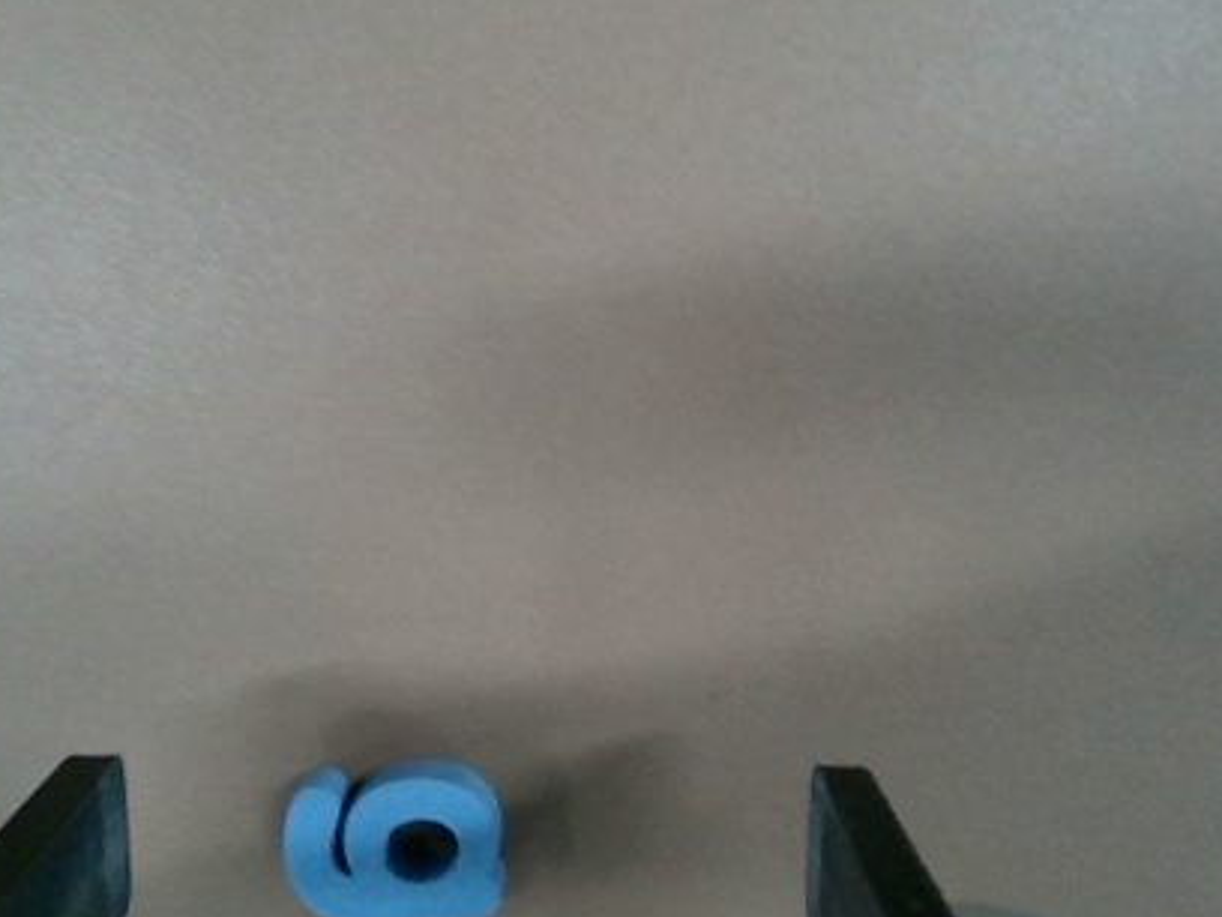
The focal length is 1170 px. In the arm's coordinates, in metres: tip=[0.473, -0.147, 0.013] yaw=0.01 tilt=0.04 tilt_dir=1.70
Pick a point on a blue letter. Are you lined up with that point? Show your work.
Blue letter: at (393, 849)
Spot straight below the gripper: (475, 783)
Gap right in the image: about -0.013 m
Gap up in the image: about -0.011 m
Image right, in the arm's axes = (cos(yaw), sin(yaw)) = (cos(0.01), sin(0.01)) = (1.000, 0.010)
Image up, in the arm's axes = (-sin(yaw), cos(yaw)) = (-0.010, 1.000)
Move = gap right * image right + gap up * image up = -0.013 * (1.000, 0.010) + (-0.011) * (-0.010, 1.000) = (-0.013, -0.011) m
Goal = tip + move = (0.473, -0.147) + (-0.013, -0.011) = (0.460, -0.158) m
Length of the move = sqrt((-0.013)^2 + (-0.011)^2) = 0.017 m
Lined up (within 0.02 m)? 0.017 < 0.02, so yes
